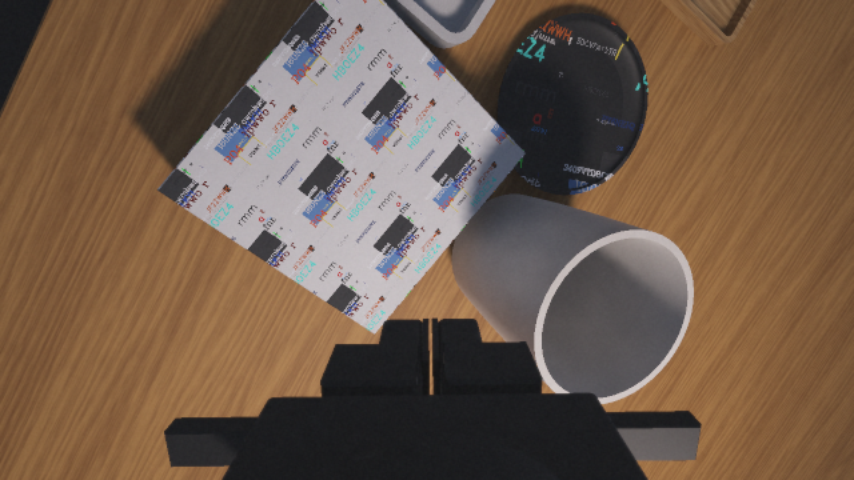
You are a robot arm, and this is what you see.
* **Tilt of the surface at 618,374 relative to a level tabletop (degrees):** 90°
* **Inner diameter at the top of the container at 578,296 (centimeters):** 11 cm
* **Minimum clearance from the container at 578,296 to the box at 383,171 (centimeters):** 2 cm
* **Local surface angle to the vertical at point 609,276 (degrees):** 1°
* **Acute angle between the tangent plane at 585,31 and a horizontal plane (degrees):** 18°
